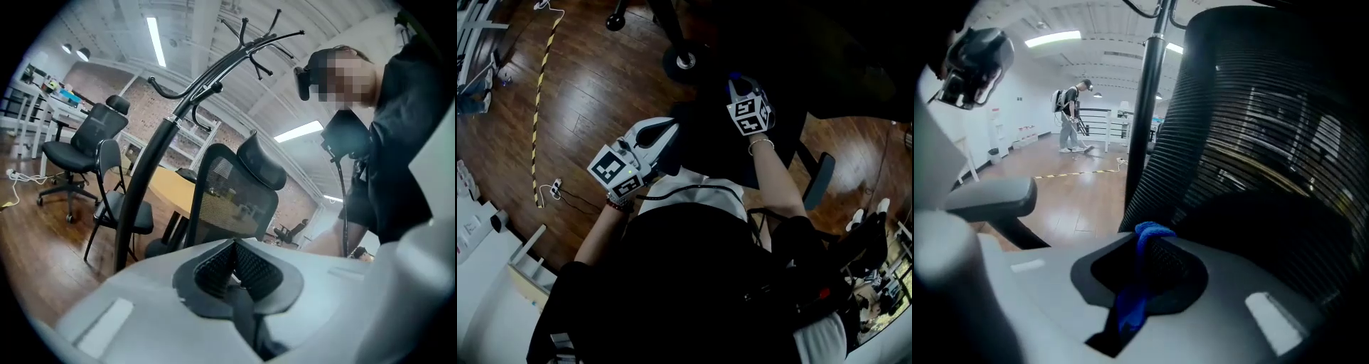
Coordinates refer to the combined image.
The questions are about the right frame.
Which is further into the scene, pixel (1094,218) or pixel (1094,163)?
pixel (1094,163)

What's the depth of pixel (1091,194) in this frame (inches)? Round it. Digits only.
45

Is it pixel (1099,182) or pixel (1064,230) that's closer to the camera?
pixel (1064,230)

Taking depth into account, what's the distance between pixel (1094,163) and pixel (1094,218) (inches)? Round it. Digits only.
47

